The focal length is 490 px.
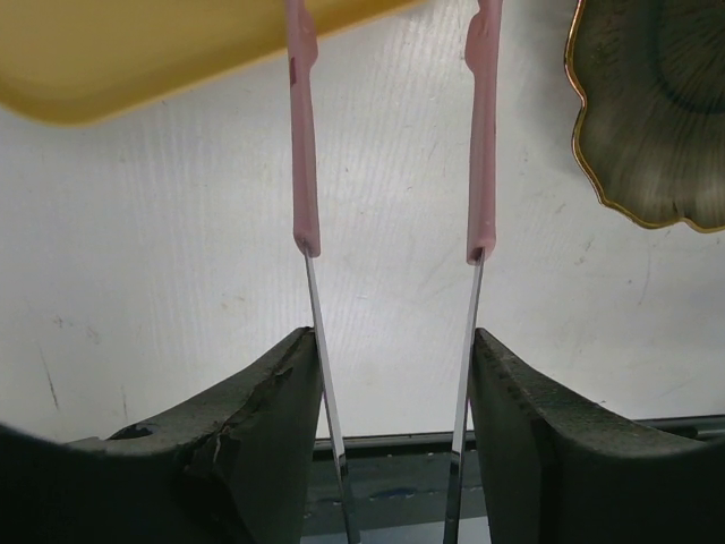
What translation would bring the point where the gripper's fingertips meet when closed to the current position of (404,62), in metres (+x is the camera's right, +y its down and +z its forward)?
(0.011, -0.122, 0.091)

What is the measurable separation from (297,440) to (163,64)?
0.602 feet

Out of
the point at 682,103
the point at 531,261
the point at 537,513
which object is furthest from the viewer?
the point at 531,261

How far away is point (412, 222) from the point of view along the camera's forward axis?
11.62 inches

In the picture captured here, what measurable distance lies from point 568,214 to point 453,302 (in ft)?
0.313

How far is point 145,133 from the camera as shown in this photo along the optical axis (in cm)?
24.1

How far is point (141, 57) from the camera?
219 millimetres

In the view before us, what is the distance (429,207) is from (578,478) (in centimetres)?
24.3

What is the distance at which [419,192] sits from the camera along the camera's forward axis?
0.283 m

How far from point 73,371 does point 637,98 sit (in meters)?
0.372

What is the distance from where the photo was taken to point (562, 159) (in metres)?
0.285

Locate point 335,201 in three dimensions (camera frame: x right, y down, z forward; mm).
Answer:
(-14, -39, 278)

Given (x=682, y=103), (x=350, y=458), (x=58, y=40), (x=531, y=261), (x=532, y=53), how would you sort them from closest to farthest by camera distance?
(x=58, y=40), (x=532, y=53), (x=682, y=103), (x=531, y=261), (x=350, y=458)

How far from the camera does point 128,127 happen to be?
0.782 ft

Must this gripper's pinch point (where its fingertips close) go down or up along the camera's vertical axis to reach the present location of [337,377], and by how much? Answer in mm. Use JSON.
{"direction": "down", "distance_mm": 58}

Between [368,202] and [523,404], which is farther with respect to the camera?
[368,202]

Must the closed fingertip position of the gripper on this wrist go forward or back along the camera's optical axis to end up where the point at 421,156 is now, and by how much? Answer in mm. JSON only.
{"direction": "forward", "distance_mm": 121}

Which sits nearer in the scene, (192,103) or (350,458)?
(192,103)

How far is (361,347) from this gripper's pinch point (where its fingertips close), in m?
0.205

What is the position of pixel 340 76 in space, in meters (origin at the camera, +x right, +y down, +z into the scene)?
(-0.010, -0.094, 0.239)

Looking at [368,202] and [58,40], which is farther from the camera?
[368,202]

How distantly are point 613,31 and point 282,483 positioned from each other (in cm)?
24.0

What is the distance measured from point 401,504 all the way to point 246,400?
464mm

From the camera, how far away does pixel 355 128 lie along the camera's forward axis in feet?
0.836

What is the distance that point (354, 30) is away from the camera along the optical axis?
0.747 ft

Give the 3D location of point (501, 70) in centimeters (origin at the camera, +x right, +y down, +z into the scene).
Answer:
(7.2, -10.4, 24.9)

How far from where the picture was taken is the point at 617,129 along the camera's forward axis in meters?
0.255
